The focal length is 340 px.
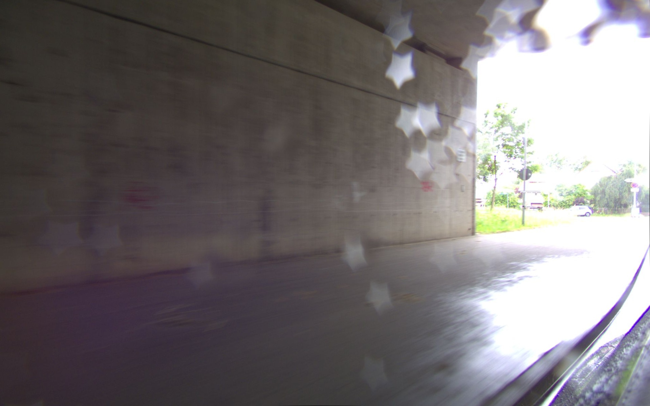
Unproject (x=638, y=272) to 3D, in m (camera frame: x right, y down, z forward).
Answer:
(6.15, 1.36, 6.49)

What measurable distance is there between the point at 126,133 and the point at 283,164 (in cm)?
288

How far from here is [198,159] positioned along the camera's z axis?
5.88 m

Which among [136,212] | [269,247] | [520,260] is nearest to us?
[136,212]

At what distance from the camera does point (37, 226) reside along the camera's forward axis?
14.8 feet

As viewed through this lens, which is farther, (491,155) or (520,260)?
(491,155)

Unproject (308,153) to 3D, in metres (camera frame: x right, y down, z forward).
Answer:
(-0.26, -0.96, 7.39)

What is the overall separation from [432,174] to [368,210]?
10.1 ft

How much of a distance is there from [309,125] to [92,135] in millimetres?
4017

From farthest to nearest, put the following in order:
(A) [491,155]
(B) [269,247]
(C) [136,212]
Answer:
(A) [491,155]
(B) [269,247]
(C) [136,212]

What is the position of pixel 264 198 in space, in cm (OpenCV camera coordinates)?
(-112, -1, 671)

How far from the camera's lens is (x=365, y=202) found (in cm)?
858

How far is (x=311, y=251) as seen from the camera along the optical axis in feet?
24.4

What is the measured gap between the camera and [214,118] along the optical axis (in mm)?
6033

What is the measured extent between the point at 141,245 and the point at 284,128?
134 inches

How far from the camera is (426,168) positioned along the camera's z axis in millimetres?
10276

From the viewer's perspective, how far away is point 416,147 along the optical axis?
993 centimetres

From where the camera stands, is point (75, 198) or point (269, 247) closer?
point (75, 198)

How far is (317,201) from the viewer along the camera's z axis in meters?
7.61

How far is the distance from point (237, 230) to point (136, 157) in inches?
81.9

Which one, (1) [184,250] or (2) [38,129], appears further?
(1) [184,250]

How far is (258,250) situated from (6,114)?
4.16m

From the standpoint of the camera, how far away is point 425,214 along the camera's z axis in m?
10.3
